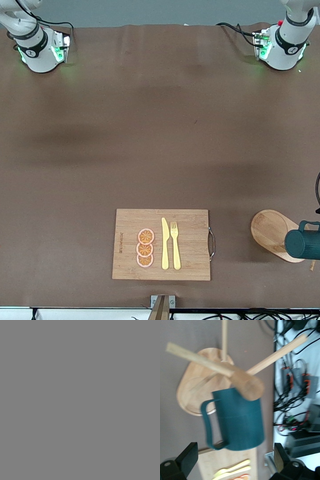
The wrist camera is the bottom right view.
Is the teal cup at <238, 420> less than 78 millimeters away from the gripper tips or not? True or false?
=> True.
